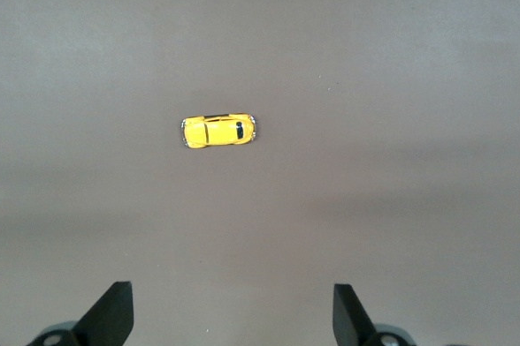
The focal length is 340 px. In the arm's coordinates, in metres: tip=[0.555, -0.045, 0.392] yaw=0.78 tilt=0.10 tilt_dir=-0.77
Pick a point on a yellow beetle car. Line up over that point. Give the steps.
Yellow beetle car: at (235, 128)
Spot straight below the gripper: (248, 151)
Offset right in the image ≈ -0.018 m
Offset up in the image ≈ 0.040 m
Image right, in the arm's axes = (cos(yaw), sin(yaw)) = (cos(0.78), sin(0.78)) = (0.711, 0.703)
Image up, in the arm's axes = (-sin(yaw), cos(yaw)) = (-0.703, 0.711)
Move = offset right × image right + offset up × image up = -0.018 × (0.711, 0.703) + 0.040 × (-0.703, 0.711) = (-0.041, 0.016) m
New position = tip + move = (0.555, -0.045) + (-0.041, 0.016) = (0.514, -0.029) m
Distance to move = √((-0.041)² + 0.016²) = 0.044 m
Lined up before moving (within 0.02 m)? 0.044 ≥ 0.02, so no
